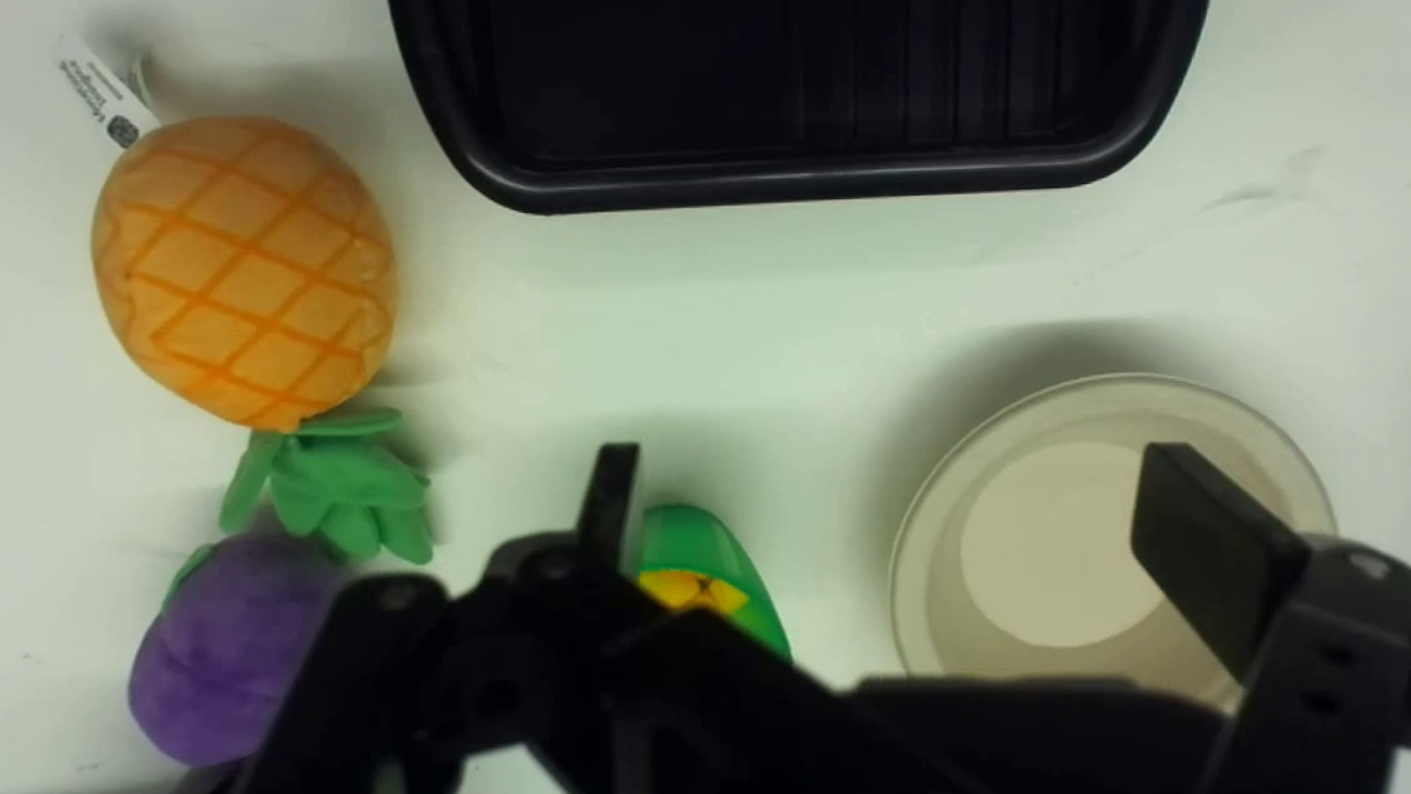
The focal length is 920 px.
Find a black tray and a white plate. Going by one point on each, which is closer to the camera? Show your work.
Black tray: pixel (801, 188), depth ≈ 30.3 cm
White plate: pixel (1049, 546), depth ≈ 36.2 cm
Comparison: 30.3 < 36.2
Answer: black tray
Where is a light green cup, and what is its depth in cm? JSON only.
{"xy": [708, 540], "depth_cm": 31.5}
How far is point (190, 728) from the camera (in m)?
0.31
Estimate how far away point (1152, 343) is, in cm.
33.9
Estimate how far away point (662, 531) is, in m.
0.32
